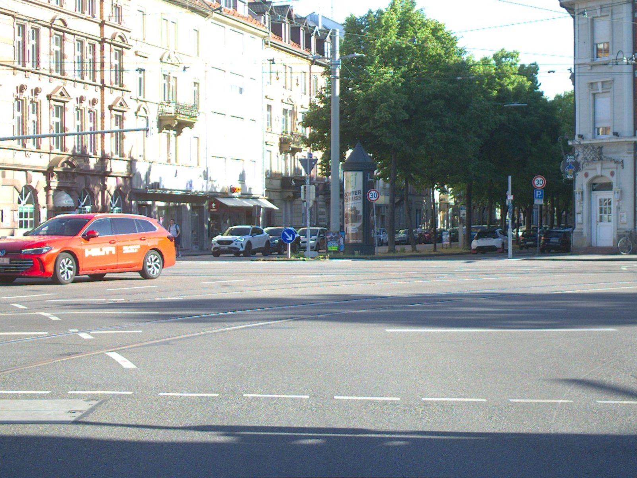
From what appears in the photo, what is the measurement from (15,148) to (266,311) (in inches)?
1809

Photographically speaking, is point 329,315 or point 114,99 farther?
point 114,99

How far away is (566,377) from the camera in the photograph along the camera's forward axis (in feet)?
41.0

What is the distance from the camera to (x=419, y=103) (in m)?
69.4

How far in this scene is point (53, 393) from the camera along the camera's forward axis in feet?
35.8

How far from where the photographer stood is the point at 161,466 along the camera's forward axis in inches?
317

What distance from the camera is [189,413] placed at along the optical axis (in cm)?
1008

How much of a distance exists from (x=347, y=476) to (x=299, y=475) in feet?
0.90

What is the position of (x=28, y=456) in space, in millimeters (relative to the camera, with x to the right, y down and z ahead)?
(-1742, 1293, 8210)

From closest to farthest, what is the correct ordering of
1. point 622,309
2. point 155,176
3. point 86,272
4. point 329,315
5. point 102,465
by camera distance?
point 102,465 → point 329,315 → point 622,309 → point 86,272 → point 155,176

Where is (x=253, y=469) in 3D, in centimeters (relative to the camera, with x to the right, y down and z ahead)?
(-38, 135, 802)

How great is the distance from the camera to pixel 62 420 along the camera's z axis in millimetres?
9397

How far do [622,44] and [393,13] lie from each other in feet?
46.5

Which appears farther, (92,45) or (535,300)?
(92,45)

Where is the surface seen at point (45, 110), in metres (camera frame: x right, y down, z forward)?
(-13.37, -6.25, 66.88)

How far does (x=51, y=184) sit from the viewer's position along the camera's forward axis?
67.0 metres

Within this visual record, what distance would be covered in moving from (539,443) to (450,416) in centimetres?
133

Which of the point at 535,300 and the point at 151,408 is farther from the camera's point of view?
the point at 535,300

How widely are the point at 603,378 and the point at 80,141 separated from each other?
5964 cm

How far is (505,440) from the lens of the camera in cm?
911

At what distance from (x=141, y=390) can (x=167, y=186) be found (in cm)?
6865

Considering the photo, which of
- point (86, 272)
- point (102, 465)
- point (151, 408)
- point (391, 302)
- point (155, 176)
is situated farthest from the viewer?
point (155, 176)

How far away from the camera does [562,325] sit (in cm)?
1786
